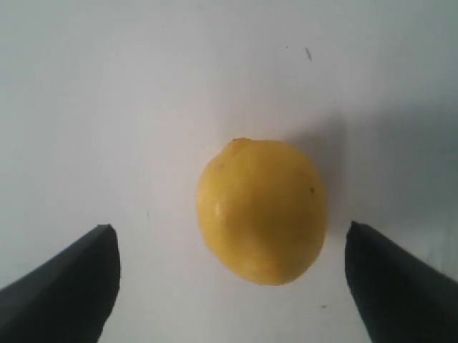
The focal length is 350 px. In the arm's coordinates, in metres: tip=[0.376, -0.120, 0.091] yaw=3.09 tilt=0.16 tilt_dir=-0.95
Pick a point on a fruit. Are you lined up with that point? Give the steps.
Fruit: at (262, 211)
Where the gripper would land: (236, 226)
Error right in the image ≈ 0.010 m
Error up in the image ≈ 0.007 m
Image right, in the arm's axes = (cos(yaw), sin(yaw)) = (cos(3.09), sin(3.09)) = (-0.999, 0.052)
Image up, in the arm's axes = (-sin(yaw), cos(yaw)) = (-0.052, -0.999)
Move = error right · image right + error up · image up = 0.010 · (-0.999, 0.052) + 0.007 · (-0.052, -0.999) = (-0.010, -0.006) m
Target = tip + move = (0.376, -0.120) + (-0.010, -0.006) = (0.366, -0.126) m
Distance to move = √((-0.010)² + (-0.006)²) = 0.012 m
Lined up (within 0.02 m)? 0.012 < 0.02, so yes
